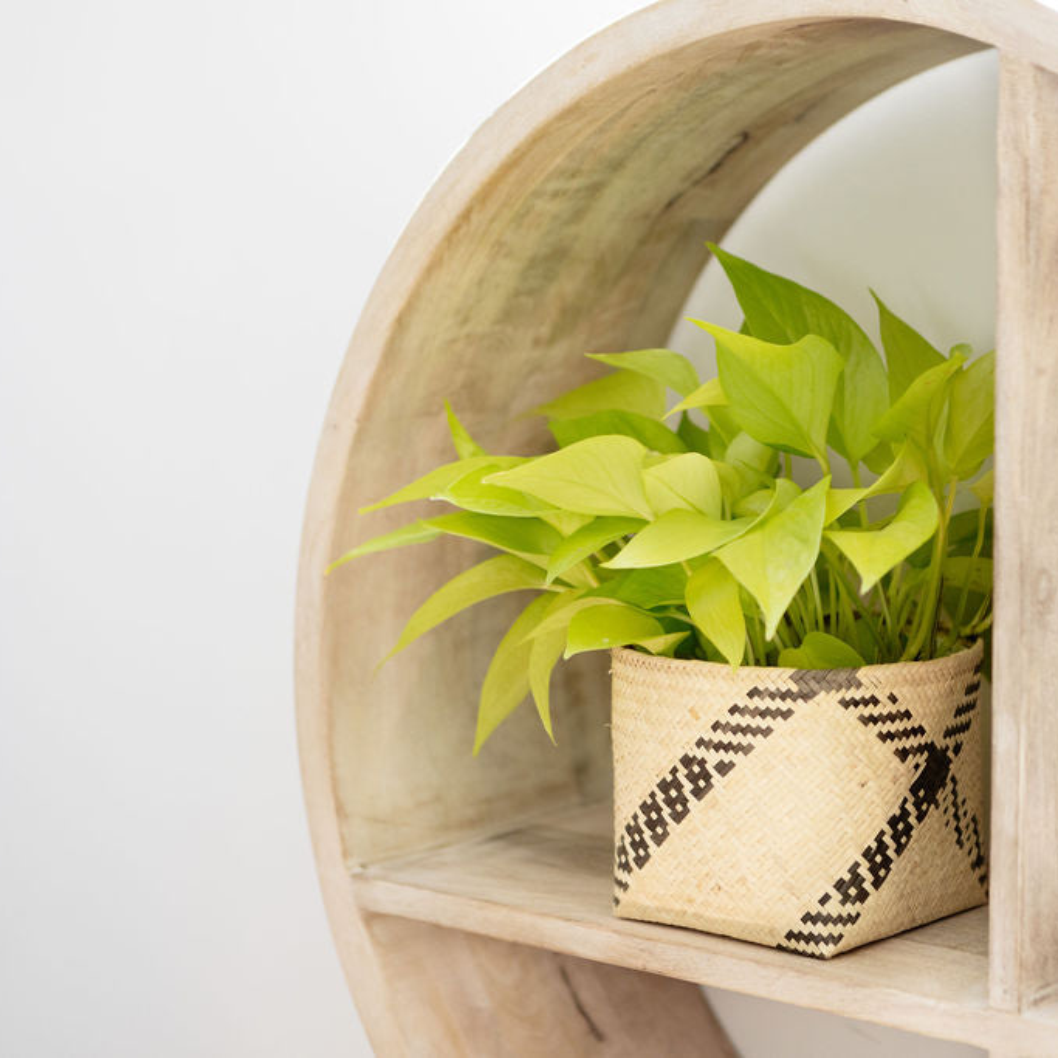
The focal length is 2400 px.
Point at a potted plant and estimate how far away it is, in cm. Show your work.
Pixel: (756, 612)
Opposite edges: (713, 251), (851, 945)
Size in the image = sqrt((851 - 713)**2 + (945 - 251)**2) = 708 px
Physical size ~ 28.3 cm
Distance from the camera = focal length * physical size / size in the image = 2400 * 28.3 / 708 = 95.9 cm
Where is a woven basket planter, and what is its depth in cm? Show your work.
Pixel: (798, 796)
Opposite edges: (618, 793), (982, 803)
Size in the image = sqrt((982 - 618)**2 + (803 - 793)**2) = 364 px
Physical size ~ 14.4 cm
Distance from the camera = focal length * physical size / size in the image = 2400 * 14.4 / 364 = 94.9 cm
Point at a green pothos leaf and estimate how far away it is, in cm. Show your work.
Pixel: (827, 322)
Opposite edges: (717, 247), (875, 442)
Size in the image = sqrt((875 - 717)**2 + (442 - 247)**2) = 251 px
Physical size ~ 10.3 cm
Distance from the camera = focal length * physical size / size in the image = 2400 * 10.3 / 251 = 98.5 cm
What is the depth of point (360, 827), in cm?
107.4
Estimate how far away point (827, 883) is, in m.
0.932
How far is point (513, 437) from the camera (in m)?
1.134
